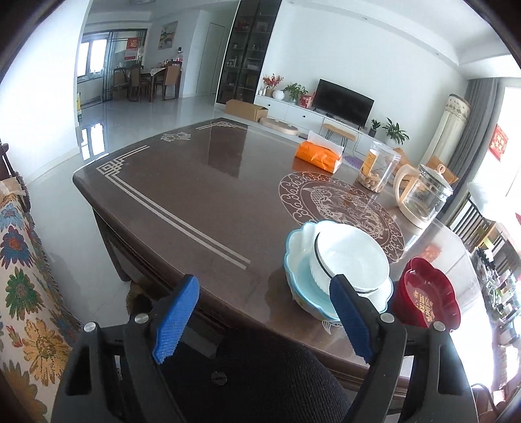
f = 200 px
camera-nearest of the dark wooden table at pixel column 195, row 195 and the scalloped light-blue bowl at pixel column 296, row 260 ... the scalloped light-blue bowl
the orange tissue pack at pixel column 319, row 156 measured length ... 147 millimetres
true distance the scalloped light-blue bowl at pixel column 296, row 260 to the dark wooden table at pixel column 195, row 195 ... 244 millimetres
